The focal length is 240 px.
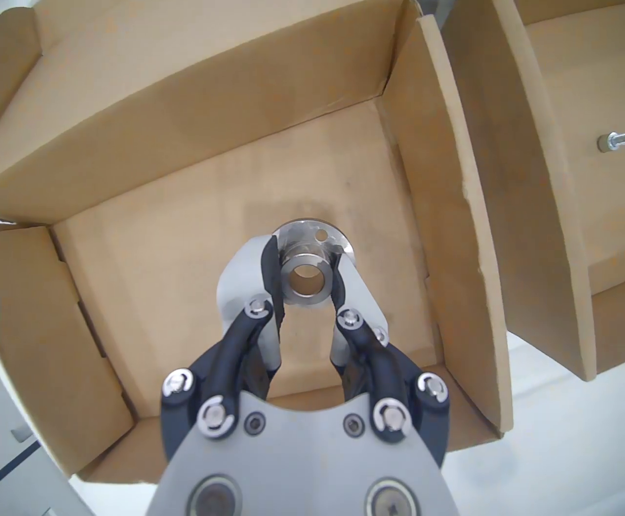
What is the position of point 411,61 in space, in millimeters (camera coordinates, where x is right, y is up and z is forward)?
(51, 96, 106)

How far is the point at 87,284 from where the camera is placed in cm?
19.9

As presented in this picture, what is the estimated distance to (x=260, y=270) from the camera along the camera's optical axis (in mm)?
99

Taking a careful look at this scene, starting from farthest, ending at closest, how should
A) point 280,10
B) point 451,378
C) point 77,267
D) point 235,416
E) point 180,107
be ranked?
point 77,267
point 451,378
point 180,107
point 280,10
point 235,416

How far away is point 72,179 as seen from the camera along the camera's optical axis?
14.8cm

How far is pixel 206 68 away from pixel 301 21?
0.05 m

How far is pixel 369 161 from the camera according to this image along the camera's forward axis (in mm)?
159

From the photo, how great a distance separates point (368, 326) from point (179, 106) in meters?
0.14

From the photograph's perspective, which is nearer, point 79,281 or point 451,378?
point 451,378

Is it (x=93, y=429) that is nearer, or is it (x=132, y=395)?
(x=93, y=429)

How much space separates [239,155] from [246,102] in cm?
4.4

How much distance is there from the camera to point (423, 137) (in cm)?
11.8

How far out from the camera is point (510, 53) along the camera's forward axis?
0.293 feet

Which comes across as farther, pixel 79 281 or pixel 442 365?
pixel 79 281

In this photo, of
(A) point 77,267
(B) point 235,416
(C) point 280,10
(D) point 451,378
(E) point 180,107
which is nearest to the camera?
(B) point 235,416

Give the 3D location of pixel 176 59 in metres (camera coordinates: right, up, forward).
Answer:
(-0.061, 0.095, 0.103)

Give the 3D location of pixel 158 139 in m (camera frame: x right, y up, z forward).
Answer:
(-0.090, 0.075, 0.139)

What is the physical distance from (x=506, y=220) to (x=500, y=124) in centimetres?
5.4

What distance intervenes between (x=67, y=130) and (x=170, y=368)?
0.621 feet

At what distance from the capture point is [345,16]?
0.10m

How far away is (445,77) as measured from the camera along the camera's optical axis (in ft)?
0.30

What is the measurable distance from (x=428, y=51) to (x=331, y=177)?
8.5cm

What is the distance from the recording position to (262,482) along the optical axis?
48 mm
